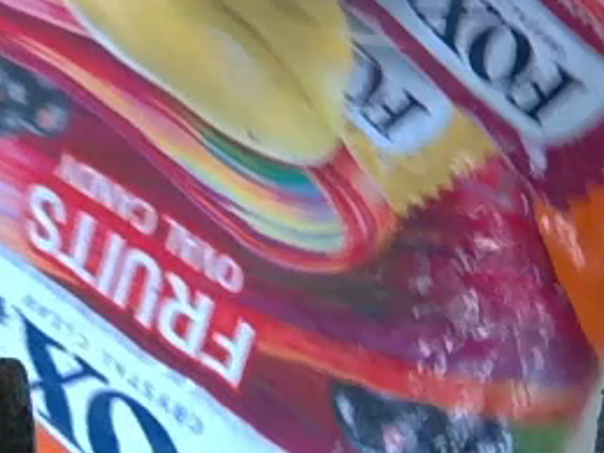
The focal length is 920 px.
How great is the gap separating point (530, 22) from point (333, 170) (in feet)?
0.10

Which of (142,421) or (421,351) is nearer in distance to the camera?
(421,351)

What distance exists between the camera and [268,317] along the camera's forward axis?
0.12m

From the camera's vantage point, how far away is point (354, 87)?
0.10 metres

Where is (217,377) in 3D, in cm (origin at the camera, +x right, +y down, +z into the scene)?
(-1.1, 2.0, 12.8)

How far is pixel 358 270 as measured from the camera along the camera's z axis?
11.1 cm

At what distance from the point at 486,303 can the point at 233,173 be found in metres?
0.04

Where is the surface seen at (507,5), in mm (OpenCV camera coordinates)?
(22, -24, 96)

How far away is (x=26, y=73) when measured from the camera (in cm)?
12.8

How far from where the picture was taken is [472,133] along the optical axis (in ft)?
0.33

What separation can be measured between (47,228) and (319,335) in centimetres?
4.6

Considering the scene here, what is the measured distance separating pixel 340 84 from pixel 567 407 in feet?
0.15

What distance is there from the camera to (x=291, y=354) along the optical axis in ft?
0.39

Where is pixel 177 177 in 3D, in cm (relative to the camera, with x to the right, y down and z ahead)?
(-1.6, -0.7, 12.0)

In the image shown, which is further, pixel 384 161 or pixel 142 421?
pixel 142 421

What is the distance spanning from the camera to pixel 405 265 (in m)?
0.11

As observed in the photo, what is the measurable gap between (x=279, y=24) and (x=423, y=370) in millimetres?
44

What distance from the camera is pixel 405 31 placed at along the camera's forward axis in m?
0.10

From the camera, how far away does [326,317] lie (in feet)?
0.38
